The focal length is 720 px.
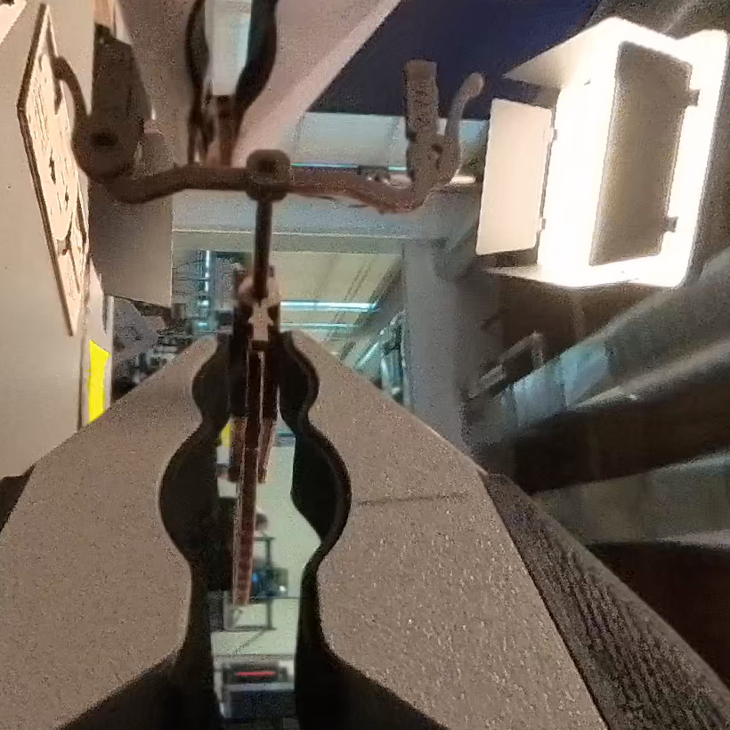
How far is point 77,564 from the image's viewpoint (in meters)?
0.077

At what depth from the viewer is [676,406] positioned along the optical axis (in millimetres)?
4338

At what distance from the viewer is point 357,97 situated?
241.1 cm

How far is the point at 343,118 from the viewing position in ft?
16.657

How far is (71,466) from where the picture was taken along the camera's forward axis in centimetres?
9.3

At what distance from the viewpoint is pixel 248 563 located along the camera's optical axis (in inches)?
6.42

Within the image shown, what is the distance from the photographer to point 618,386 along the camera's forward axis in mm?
3621

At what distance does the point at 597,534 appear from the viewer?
3.926 m

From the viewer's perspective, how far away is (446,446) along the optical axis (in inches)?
4.14

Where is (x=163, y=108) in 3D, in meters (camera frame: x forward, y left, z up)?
(0.159, 0.046, 0.057)
